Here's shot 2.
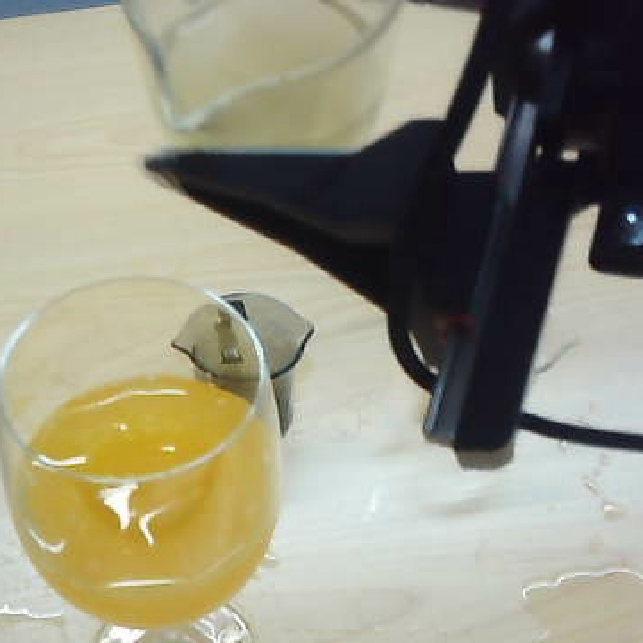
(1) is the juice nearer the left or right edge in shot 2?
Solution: Left
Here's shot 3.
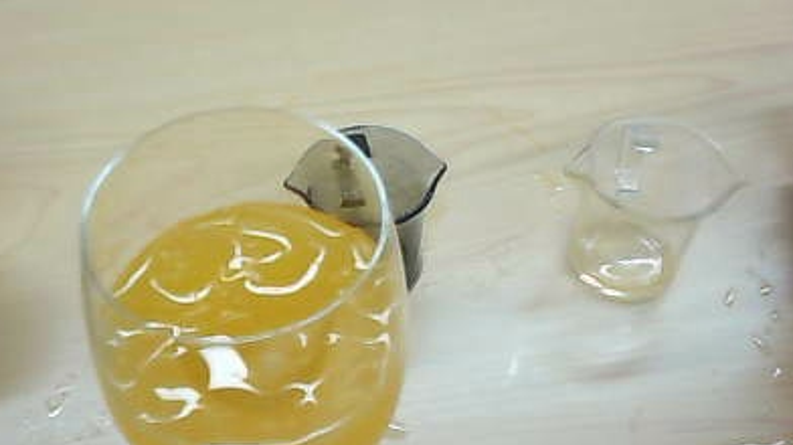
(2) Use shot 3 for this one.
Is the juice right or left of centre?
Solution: Left
